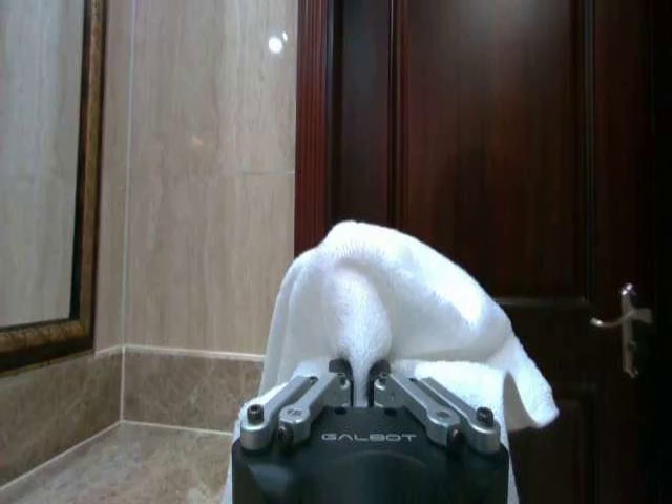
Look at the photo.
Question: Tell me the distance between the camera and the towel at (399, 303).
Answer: Approximately 7.8 inches

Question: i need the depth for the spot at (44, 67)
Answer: Approximately 23.5 inches

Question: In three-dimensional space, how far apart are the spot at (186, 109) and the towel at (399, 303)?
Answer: Approximately 28.0 inches

